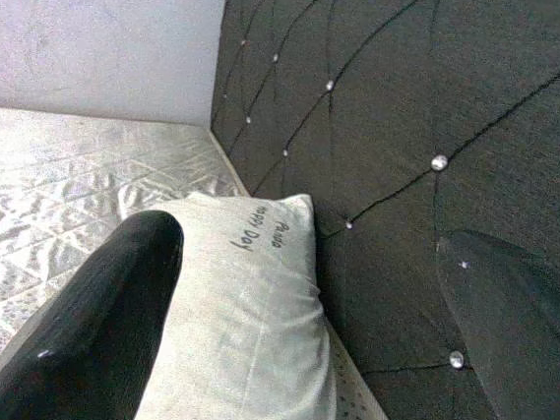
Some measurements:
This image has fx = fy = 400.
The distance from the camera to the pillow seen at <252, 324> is 0.407 m.
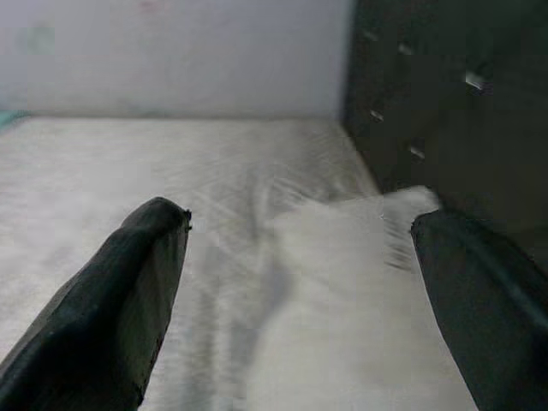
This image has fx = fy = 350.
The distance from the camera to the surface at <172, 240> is 0.087 m.
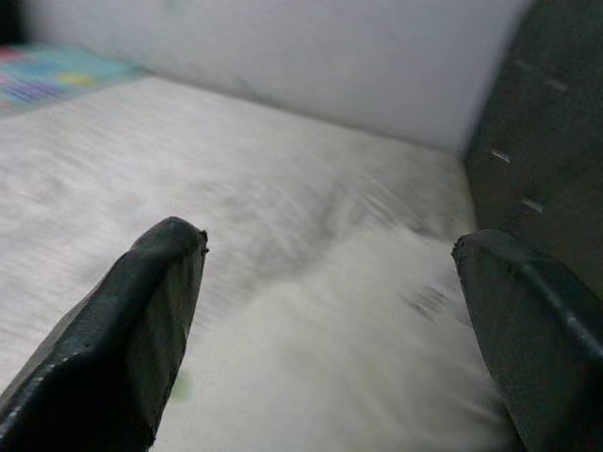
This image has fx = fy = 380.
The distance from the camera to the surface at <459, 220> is 0.890 m.
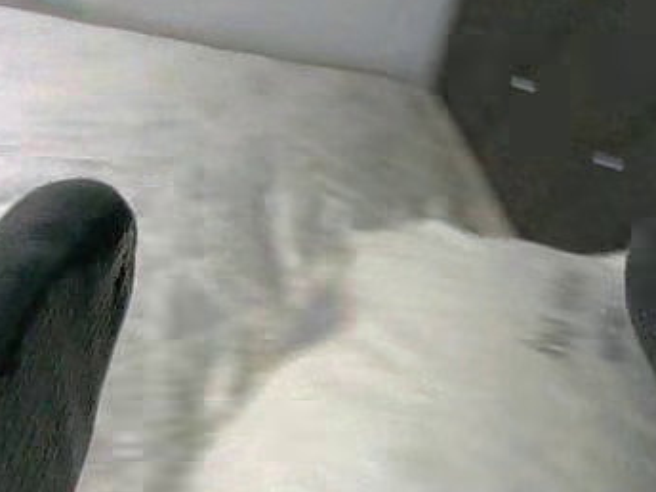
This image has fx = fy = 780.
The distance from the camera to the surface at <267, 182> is 0.970 m.
